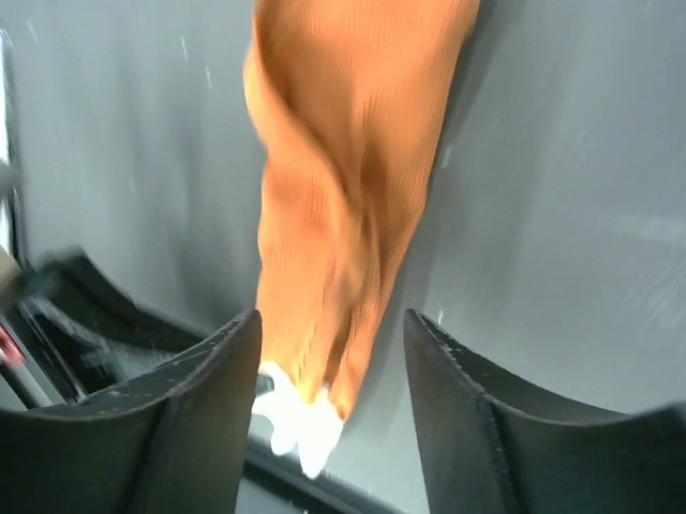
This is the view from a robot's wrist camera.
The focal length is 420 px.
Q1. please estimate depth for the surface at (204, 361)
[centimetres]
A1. 9.5 centimetres

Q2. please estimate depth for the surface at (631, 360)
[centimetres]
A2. 16.0 centimetres

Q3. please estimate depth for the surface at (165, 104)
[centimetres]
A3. 23.1 centimetres

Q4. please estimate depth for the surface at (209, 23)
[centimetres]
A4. 20.4 centimetres

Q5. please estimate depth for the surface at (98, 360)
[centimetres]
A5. 19.1 centimetres

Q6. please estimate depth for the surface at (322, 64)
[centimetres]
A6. 17.0 centimetres

